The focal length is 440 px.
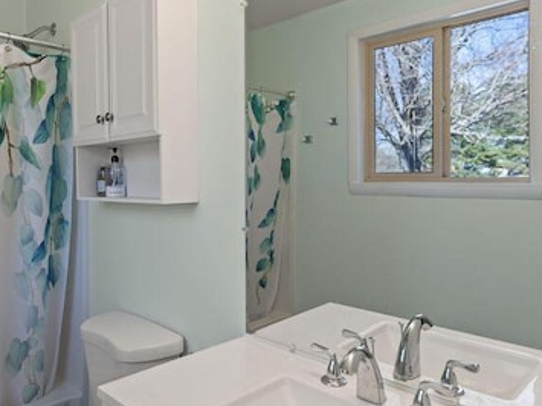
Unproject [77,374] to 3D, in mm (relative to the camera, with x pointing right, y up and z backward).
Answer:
(-881, -771, -1963)

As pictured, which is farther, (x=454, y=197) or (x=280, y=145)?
(x=280, y=145)

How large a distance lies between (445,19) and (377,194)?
40 cm

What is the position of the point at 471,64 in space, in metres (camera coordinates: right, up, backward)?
(0.39, 0.28, -0.90)

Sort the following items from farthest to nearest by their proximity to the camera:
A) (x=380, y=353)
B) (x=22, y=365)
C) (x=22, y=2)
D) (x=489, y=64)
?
(x=22, y=2) → (x=22, y=365) → (x=380, y=353) → (x=489, y=64)

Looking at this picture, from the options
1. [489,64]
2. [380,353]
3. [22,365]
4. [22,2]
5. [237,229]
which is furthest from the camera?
[22,2]

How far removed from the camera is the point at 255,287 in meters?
1.29

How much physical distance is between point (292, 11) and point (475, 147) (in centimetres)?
60

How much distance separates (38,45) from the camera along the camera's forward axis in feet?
5.68

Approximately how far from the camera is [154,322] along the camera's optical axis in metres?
1.57

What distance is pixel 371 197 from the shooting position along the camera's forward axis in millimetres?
1055

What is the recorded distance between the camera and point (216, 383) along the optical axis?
1023 mm

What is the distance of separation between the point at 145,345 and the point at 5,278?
2.42 ft

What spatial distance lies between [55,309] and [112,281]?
33cm

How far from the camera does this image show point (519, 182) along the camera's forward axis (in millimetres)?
860

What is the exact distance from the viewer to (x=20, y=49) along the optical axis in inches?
67.6

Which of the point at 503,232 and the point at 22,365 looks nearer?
the point at 503,232

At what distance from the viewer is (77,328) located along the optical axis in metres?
2.00

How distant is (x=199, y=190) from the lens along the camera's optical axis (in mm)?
1390

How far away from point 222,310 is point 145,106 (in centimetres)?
67

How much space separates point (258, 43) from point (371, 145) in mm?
461

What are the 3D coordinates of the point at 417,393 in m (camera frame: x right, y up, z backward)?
(0.28, -0.37, -0.92)

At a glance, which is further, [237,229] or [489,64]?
[237,229]
